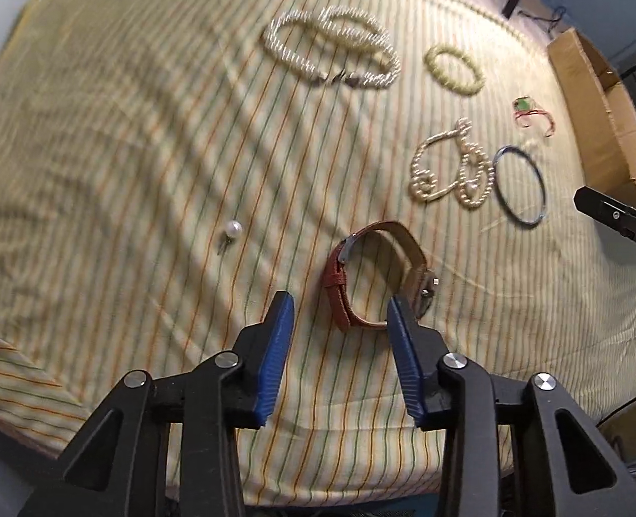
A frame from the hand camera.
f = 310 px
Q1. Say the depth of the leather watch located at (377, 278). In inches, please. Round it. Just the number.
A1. 7

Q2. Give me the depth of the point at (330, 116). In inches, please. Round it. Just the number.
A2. 7

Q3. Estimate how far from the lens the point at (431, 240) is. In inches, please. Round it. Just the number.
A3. 7

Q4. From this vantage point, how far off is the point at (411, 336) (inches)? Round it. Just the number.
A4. 4

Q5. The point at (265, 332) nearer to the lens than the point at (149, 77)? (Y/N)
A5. Y

